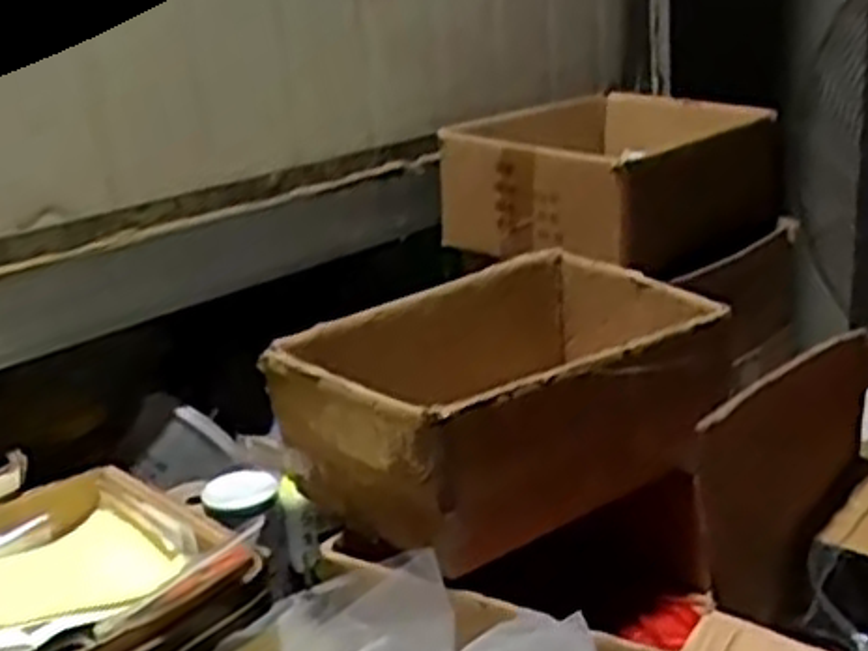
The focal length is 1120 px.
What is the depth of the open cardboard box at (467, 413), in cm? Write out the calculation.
Opposite edges: (295, 477), (729, 327)
Real size: about 39.9 cm
Size in pixels = sqrt((729 - 295)^2 + (477 - 327)^2) = 459 px
Depth = focal length * real size / size in pixels = 1120 * 39.9 / 459 = 97.4 cm
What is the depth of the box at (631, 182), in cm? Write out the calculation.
Opposite edges: (441, 159), (780, 190)
Real size: about 37.1 cm
Size in pixels = sqrt((780 - 441)^2 + (190 - 159)^2) = 340 px
Depth = focal length * real size / size in pixels = 1120 * 37.1 / 340 = 122.2 cm
